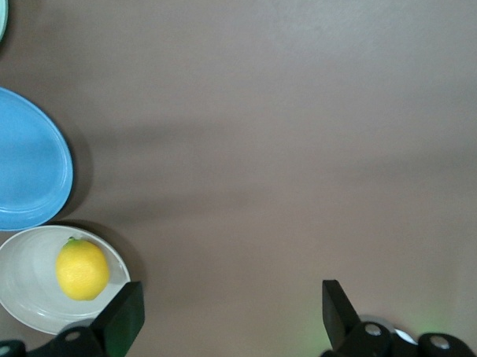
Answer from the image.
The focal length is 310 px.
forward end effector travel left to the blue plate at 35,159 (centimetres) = 26
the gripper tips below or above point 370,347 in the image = above
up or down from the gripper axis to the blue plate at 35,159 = up
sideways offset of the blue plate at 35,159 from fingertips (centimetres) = 28 to the left
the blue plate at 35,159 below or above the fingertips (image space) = above
